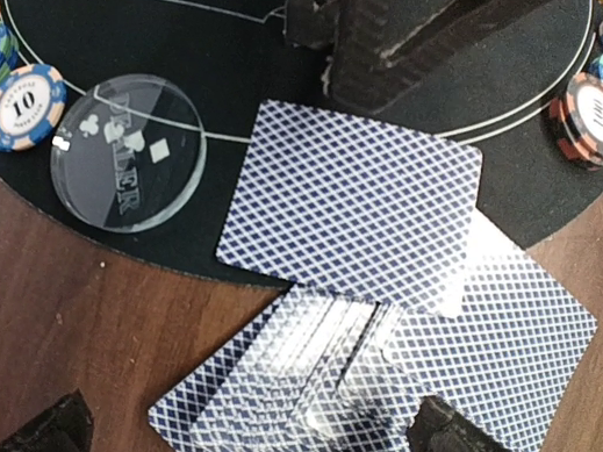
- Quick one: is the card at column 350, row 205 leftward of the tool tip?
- No.
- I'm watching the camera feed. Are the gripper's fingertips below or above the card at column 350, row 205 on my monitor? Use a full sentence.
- The gripper's fingertips appear below the card at column 350, row 205 in the picture.
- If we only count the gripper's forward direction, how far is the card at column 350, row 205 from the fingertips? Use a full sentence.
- The card at column 350, row 205 lies ahead of the gripper tips, along the gripper axis, by 0.058 metres.
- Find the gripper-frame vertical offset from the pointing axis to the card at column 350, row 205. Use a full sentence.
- The up/down offset of the card at column 350, row 205 from the tool axis, in the end effector's frame, is 0.039 metres up.
